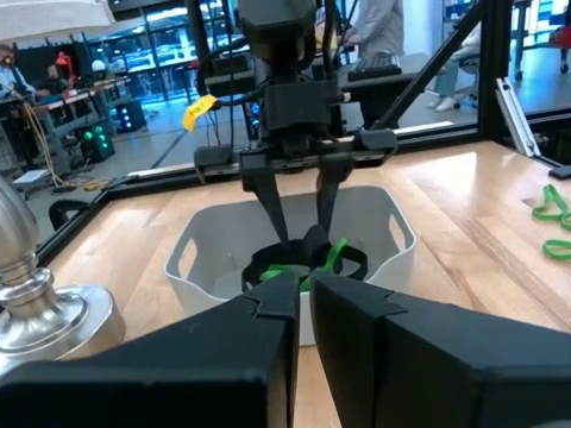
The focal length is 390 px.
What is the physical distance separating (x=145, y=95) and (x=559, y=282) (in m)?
4.602

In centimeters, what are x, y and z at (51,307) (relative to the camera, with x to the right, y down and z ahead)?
(-20.6, 8.2, 32.5)

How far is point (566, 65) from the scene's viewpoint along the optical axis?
390.7 centimetres

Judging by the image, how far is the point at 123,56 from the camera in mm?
4170

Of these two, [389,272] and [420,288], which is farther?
[420,288]

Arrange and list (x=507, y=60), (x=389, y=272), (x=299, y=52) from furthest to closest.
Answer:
(x=507, y=60) > (x=299, y=52) > (x=389, y=272)

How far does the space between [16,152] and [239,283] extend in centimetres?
421.7

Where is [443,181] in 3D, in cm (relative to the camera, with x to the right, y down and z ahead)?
(22.9, -4.7, 57.4)

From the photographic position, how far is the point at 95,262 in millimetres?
502

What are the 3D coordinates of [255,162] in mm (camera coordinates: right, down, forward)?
(-27, -46, 340)

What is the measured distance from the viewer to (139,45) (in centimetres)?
416.6

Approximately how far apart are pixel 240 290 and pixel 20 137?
4168 millimetres

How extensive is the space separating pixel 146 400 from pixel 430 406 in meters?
0.037

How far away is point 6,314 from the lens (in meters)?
0.342

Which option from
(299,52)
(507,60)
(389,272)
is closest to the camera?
(389,272)

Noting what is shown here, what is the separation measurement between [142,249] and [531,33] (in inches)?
173.09

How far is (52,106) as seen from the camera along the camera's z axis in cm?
358.3

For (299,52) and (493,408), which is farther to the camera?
(299,52)

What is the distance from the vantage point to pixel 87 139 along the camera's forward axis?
3.874 m

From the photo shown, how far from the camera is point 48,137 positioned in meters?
3.644

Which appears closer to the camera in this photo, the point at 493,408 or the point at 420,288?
the point at 493,408

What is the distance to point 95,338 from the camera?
32.0 centimetres

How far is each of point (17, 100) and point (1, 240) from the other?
13.611ft
